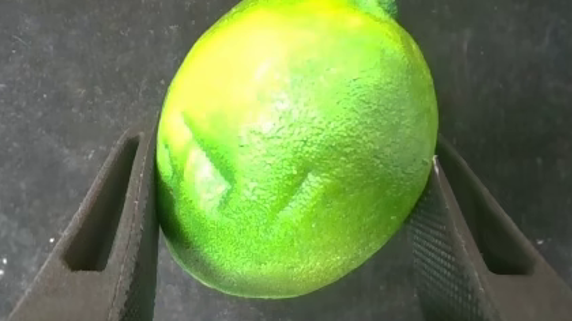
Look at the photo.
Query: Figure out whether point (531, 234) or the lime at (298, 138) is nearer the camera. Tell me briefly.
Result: Pretty sure it's the lime at (298, 138).
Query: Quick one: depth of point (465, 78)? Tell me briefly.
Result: About 5.2 inches.
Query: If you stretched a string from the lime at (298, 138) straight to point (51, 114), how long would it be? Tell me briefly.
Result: About 3.6 inches, straight-line.
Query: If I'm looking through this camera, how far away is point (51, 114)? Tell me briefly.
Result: 5.3 inches.
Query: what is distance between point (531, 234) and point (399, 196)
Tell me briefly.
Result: Estimated: 3.0 inches.
